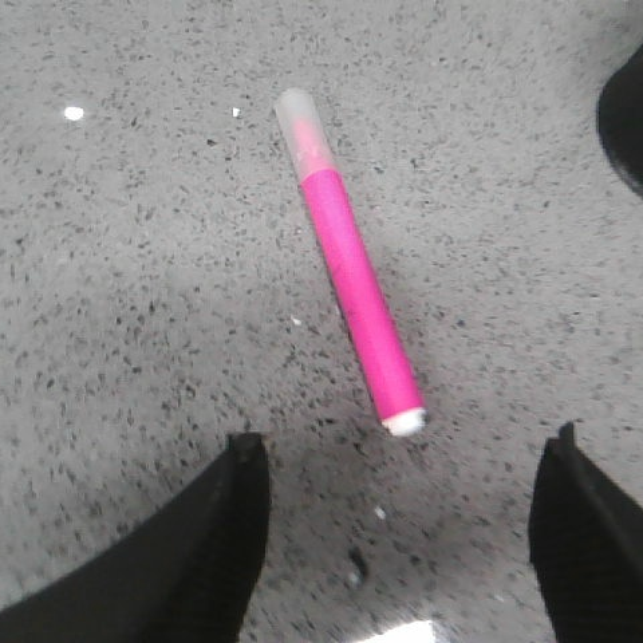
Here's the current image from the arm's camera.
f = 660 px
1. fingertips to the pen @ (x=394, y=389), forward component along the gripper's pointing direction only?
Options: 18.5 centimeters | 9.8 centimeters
9.8 centimeters
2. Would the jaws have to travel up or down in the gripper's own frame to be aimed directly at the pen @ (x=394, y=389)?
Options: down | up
down
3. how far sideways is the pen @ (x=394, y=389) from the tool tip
Left 0.3 centimeters
